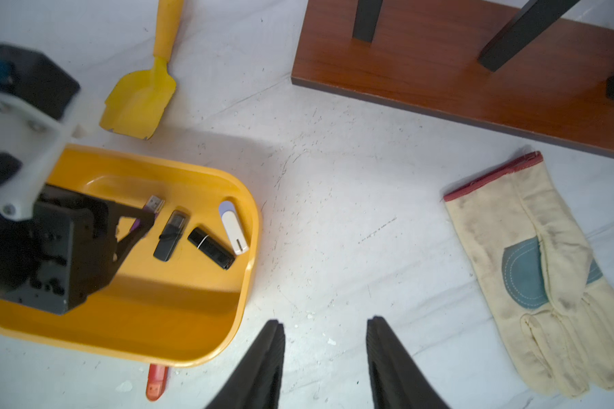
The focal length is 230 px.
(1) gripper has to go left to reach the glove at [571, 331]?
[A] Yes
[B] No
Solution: [B]
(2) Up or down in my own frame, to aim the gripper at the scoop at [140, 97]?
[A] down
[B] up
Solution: [B]
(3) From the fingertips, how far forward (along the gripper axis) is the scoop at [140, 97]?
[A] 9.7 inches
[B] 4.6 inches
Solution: [A]
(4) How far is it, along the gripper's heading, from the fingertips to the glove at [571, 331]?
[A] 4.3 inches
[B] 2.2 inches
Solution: [A]
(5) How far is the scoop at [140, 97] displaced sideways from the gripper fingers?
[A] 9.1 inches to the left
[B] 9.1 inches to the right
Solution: [A]
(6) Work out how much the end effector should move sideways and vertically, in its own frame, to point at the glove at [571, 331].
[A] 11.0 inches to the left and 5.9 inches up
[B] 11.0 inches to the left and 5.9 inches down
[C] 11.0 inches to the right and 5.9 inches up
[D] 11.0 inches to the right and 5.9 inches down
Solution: [D]
